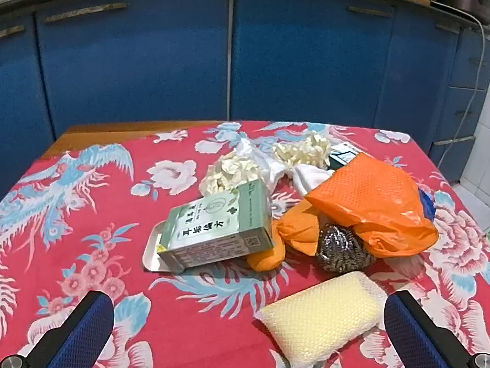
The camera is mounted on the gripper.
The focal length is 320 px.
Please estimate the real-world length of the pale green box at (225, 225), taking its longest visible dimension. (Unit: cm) 8.8 cm
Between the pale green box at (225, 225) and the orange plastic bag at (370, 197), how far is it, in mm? 116 mm
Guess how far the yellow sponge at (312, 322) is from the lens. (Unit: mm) 197 mm
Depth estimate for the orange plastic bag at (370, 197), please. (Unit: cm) 24.6 cm
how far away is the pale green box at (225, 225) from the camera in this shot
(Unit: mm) 231 mm
